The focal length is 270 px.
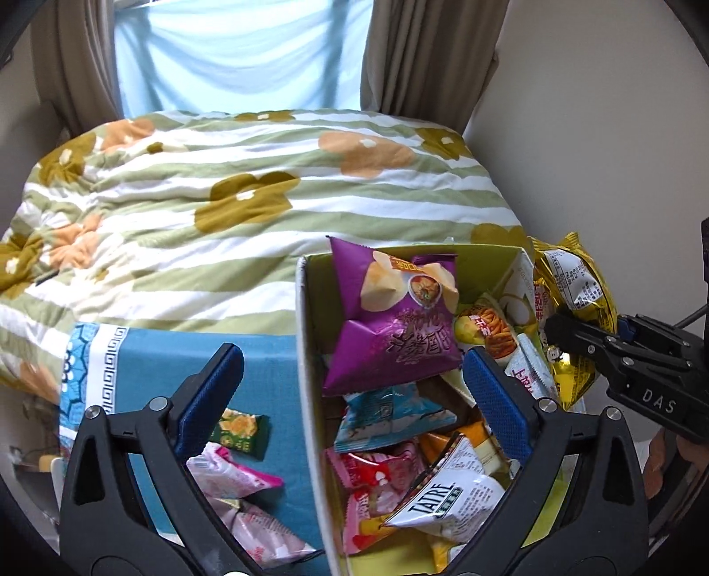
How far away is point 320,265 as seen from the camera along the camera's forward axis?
0.694 feet

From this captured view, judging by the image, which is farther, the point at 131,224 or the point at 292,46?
the point at 292,46

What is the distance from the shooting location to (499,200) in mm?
775

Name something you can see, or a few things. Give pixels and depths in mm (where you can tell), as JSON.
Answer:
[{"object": "purple chip bag", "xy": [392, 314], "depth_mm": 181}, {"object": "green packet", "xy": [241, 430], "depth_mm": 229}, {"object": "teal patterned cloth", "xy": [132, 354], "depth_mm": 249}, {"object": "flowered quilt", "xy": [221, 186], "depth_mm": 649}, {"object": "yellow-green snack box", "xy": [309, 354]}]

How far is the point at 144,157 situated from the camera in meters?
0.647

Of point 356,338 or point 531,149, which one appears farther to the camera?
point 531,149

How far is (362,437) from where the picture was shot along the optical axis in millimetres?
193

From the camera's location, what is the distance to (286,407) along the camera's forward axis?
0.257 metres

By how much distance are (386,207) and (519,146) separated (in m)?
0.615

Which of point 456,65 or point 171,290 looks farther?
point 456,65

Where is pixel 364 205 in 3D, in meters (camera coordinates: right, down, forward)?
(0.020, -0.170, 0.673)

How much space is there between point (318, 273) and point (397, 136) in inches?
34.91

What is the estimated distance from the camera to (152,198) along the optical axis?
612 mm

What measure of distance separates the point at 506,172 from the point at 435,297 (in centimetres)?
96.5

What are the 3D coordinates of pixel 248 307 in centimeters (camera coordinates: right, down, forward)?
(-20.6, 6.7, 48.9)

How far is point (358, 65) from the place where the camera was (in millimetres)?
946

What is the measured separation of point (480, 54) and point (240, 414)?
4.514 feet

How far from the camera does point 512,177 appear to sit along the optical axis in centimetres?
86.6
